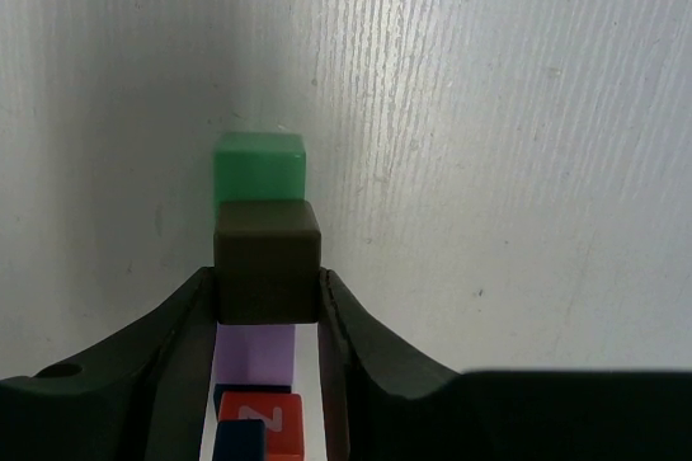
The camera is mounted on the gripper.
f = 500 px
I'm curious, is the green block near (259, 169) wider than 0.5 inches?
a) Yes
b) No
a
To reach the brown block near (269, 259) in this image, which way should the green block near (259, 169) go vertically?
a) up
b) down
b
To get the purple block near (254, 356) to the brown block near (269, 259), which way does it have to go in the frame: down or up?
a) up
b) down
a
